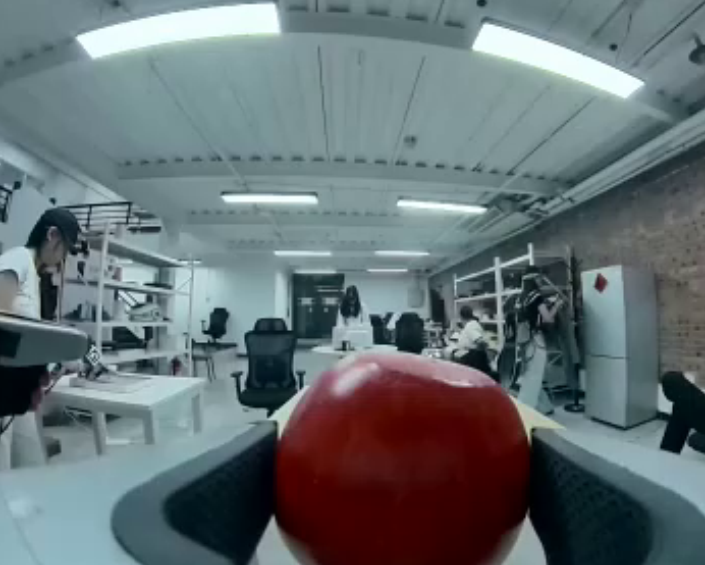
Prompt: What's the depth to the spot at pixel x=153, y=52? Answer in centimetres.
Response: 174

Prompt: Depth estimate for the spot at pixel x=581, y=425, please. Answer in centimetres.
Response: 230

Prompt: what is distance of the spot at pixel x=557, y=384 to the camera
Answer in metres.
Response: 3.19

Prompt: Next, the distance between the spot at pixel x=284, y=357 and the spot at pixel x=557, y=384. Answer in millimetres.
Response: 3212

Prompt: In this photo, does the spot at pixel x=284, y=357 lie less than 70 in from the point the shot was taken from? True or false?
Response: False

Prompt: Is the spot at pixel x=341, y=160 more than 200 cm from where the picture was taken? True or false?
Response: True

